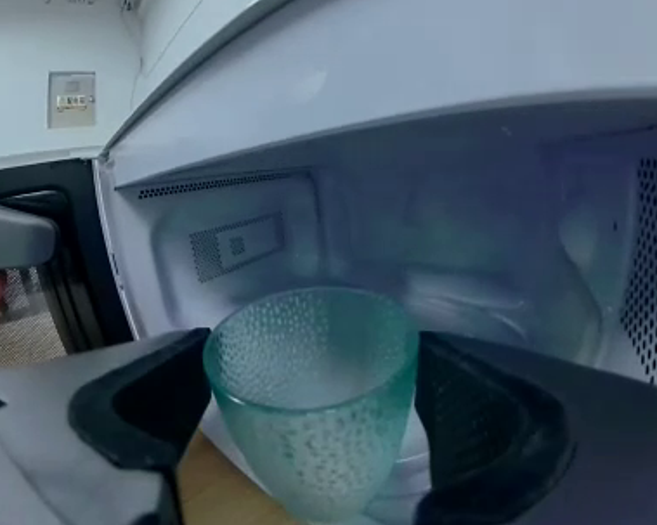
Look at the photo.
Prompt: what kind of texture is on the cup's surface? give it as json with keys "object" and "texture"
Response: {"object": "cup", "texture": "bumpy, pebbled dots"}

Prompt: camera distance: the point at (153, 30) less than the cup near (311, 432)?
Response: Nope.

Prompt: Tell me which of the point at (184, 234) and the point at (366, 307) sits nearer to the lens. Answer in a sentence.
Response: The point at (184, 234) and the point at (366, 307) differ in depth, and the closer of them is the point at (366, 307).

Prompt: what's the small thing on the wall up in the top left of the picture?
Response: it looks like a pale rectangular panel or plate fixed to the white wall, with some small markings on it.

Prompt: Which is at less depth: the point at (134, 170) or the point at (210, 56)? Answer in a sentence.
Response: In the depth comparison of the point at (134, 170) and the point at (210, 56), the closer one is the point at (210, 56).

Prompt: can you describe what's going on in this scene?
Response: a gripper with black fingers is holding a translucent green cup in front of an open microwave. the inside of the microwave is pale and looks otherwise empty, and its dark door is swung open on the left.

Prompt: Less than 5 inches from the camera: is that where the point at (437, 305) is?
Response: Nope.

